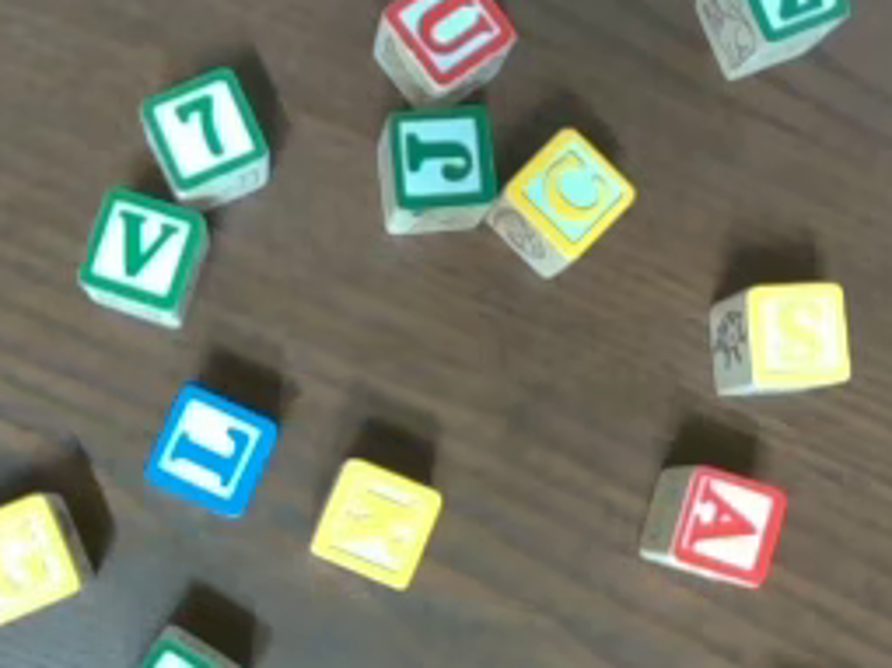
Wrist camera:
| the red-faced cube near (446, 29) distance from viewpoint | 33.8 centimetres |
| breadth of the yellow cube near (376, 526) | 2.9 centimetres |
| estimated depth of the yellow cube near (376, 526) | 32.9 centimetres |
